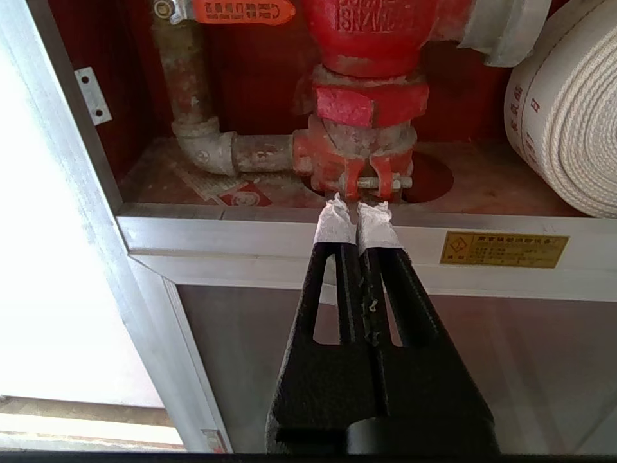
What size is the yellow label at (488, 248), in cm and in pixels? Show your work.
Physical span ≈ 9.2 cm
Endpoints: (443, 247), (561, 252)
Span in pixels = √((561 − 443)² + (252 − 247)²) = 118 px
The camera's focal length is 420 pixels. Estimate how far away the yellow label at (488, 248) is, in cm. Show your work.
Distance from the camera = focal length × physical span / span in pixels = 420 × 9.2 / 118 = 32.7 cm
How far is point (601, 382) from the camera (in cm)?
44.2
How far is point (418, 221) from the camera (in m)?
0.333
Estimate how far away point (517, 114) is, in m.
0.358
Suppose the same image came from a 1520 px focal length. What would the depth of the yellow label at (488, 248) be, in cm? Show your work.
Distance from the camera = focal length × physical span / span in pixels = 1520 × 9.2 / 118 = 118.5 cm
